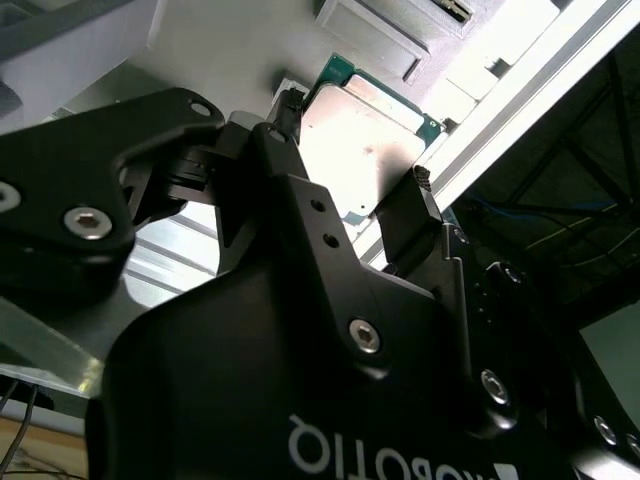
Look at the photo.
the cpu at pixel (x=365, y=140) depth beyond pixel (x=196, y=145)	43mm
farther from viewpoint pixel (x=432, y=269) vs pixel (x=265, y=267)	Pixel (x=432, y=269)
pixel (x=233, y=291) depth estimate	74mm
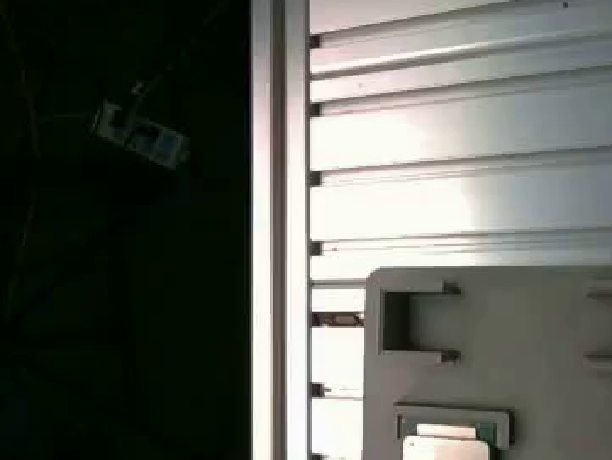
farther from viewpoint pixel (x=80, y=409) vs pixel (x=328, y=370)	Pixel (x=80, y=409)
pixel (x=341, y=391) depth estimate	341mm
